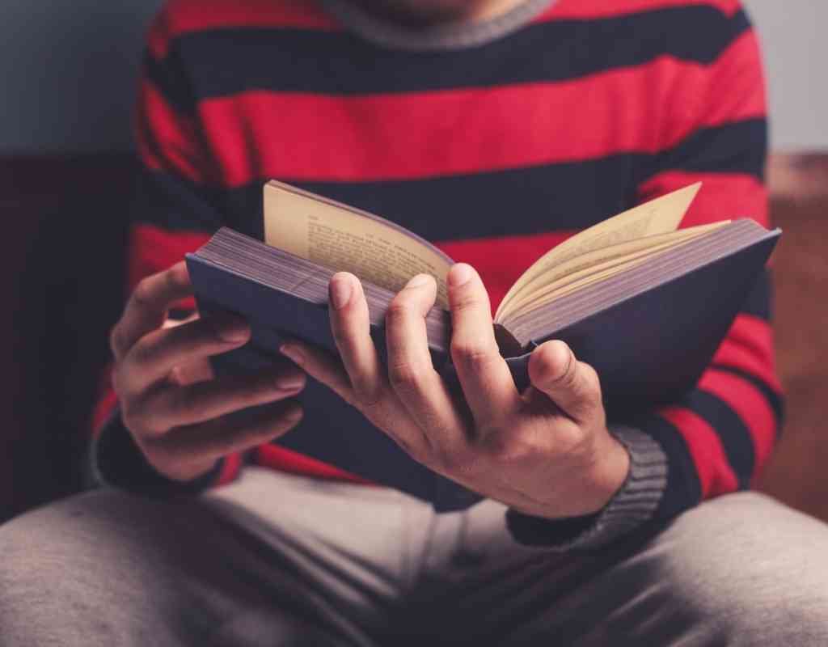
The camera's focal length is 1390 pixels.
Measured from the camera, the yellowed page at 597,264 is 635 mm away.
